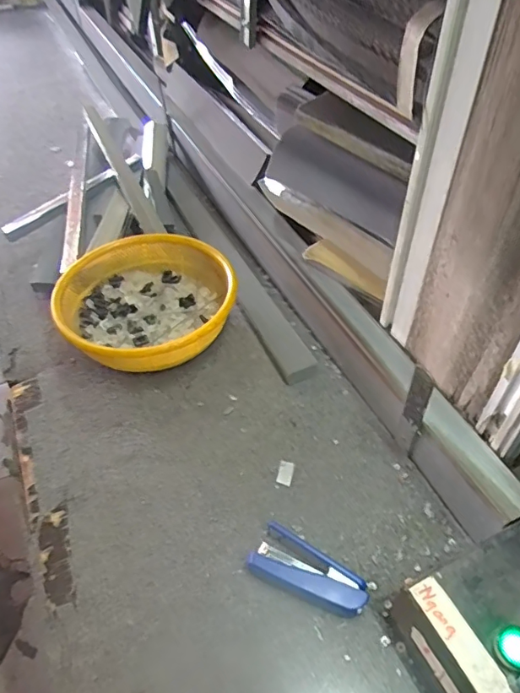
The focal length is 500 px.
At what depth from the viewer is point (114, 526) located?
51.5cm

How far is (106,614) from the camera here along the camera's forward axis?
0.456 metres

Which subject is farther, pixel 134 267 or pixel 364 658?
pixel 134 267

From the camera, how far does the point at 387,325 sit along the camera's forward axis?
597mm

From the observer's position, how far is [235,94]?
0.919 m

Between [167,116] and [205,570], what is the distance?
2.978 ft

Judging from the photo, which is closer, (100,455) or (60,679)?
(60,679)

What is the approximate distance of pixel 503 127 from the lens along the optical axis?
0.356m

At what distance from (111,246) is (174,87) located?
0.533 meters

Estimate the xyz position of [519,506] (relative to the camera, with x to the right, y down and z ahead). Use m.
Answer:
(0.227, 0.140, 0.436)

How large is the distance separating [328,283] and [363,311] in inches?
2.47

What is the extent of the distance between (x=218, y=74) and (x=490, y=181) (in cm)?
74.4

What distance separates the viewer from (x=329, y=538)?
1.651 feet

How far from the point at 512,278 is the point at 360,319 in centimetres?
24.6

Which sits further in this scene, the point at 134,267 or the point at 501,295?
the point at 134,267

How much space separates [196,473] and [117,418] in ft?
0.403

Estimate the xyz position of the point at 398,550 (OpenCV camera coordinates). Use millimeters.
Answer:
(136, 201, 492)

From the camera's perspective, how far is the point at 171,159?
38.71 inches

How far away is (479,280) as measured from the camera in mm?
427

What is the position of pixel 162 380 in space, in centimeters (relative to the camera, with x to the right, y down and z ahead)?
(-12.4, 4.3, 64.1)

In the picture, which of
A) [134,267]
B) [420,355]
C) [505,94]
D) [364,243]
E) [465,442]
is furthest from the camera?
[134,267]

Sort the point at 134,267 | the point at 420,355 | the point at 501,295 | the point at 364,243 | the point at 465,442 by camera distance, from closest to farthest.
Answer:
the point at 501,295
the point at 465,442
the point at 420,355
the point at 364,243
the point at 134,267

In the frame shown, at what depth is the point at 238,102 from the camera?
36.08 inches
